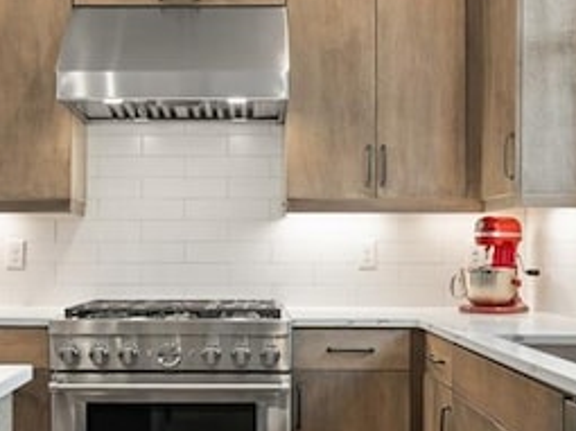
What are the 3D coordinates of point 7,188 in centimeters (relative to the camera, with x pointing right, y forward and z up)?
(-113, 396, 11)

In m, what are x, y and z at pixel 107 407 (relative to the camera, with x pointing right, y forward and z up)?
(-0.67, 3.62, -0.71)

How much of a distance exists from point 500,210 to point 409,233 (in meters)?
0.45

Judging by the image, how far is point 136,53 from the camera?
385cm

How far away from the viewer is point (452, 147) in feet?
13.4

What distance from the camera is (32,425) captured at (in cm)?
366

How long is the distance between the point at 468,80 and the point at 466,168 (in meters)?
0.35

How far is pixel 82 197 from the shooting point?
4.24m

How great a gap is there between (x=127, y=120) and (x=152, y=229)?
0.48 meters

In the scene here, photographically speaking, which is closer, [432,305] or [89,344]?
[89,344]

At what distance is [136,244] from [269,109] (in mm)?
825

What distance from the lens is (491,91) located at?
3.91m

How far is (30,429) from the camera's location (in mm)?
3652

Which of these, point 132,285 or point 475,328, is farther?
point 132,285

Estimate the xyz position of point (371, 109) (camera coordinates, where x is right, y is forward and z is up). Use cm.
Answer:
(33, 408, 42)

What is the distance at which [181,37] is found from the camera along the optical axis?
3.92 metres

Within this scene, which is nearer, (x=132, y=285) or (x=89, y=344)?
(x=89, y=344)

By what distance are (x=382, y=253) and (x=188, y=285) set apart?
853 millimetres

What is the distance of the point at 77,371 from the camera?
3611mm

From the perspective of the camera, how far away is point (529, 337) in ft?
10.1

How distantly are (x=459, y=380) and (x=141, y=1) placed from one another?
196 centimetres
